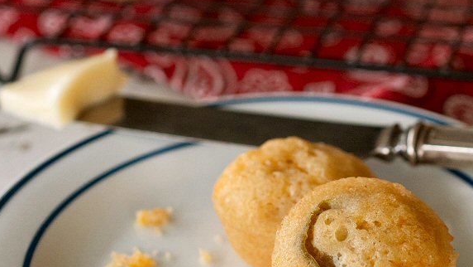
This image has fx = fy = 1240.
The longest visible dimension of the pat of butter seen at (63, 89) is 4.1 centimeters.
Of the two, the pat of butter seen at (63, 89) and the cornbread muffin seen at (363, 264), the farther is the pat of butter.
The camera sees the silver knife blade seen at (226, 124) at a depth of 39.4 centimeters.
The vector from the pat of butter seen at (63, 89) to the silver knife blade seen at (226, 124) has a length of 5.5 centimeters.
